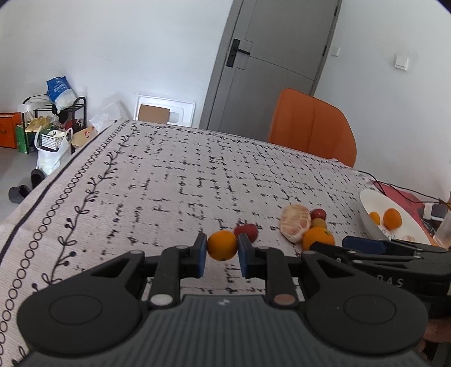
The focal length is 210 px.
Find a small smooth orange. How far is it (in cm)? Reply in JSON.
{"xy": [221, 244], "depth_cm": 13.1}
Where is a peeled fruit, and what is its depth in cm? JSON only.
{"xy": [295, 222], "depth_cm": 24.3}
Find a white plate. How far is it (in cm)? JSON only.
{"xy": [373, 200], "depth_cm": 34.6}
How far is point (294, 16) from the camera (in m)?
1.190
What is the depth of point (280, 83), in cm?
152.6
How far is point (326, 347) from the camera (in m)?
0.037
